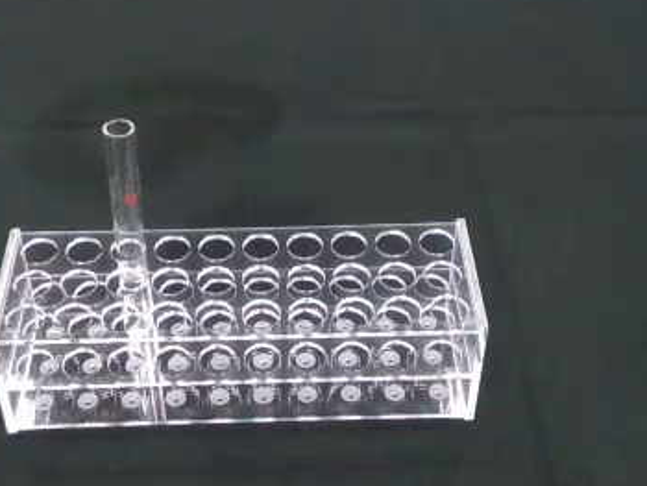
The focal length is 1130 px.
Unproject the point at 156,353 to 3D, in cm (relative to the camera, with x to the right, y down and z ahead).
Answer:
(-8.8, 5.8, 59.6)

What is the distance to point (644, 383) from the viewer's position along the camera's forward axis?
2.105ft

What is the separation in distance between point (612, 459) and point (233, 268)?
0.725 ft

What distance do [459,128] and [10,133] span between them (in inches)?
12.52

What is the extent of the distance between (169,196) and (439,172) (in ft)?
0.600

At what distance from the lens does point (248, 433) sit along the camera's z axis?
0.609 metres

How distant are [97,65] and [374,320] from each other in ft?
1.161

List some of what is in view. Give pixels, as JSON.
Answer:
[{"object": "clear test tube", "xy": [122, 185]}, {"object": "clear plastic rack", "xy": [235, 320]}]

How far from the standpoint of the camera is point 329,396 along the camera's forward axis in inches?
24.33

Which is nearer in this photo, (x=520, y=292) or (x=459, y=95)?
(x=520, y=292)

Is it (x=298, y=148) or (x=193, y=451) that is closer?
(x=193, y=451)

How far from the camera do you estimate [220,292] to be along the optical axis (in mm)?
615

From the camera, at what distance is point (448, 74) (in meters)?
0.849

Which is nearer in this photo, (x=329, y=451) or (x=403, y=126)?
(x=329, y=451)

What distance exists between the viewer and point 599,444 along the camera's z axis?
0.611m

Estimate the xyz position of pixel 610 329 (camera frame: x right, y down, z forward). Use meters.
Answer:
(0.166, 0.050, 0.669)

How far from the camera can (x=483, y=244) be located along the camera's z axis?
71.7cm

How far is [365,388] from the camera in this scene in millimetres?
618
